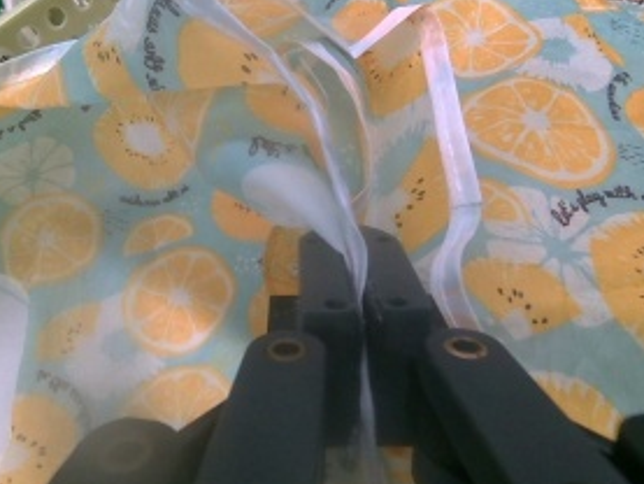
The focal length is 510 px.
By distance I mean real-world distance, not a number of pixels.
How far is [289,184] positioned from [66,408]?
0.421 ft

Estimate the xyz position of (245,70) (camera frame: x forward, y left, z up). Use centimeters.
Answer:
(14.9, 2.3, 5.1)

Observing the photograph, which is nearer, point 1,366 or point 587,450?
point 587,450

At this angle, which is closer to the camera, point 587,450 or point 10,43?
point 587,450

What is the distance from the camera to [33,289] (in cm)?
20.7

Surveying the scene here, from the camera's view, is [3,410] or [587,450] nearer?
[587,450]

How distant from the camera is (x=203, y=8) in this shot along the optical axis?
0.134 m

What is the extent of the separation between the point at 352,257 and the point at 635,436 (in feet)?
0.185

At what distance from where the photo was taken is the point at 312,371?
0.224 feet

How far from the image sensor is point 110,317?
0.659ft

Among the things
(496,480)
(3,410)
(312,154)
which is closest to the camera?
(496,480)

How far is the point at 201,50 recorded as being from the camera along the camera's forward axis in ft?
0.472

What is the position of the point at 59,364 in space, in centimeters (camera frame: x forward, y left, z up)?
(19.6, 10.5, -4.9)

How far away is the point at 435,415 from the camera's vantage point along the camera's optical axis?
0.071m

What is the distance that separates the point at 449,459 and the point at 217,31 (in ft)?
0.400

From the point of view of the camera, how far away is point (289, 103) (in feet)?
0.498

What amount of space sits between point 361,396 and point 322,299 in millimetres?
18

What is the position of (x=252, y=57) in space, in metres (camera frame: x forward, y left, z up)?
(0.144, 0.020, 0.053)

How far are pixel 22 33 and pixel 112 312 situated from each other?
12.2 centimetres

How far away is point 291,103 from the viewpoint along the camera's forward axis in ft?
0.497

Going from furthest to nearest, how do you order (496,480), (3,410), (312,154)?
(3,410), (312,154), (496,480)

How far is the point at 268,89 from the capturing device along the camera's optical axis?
0.500 feet

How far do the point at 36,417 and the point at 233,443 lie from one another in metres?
0.170
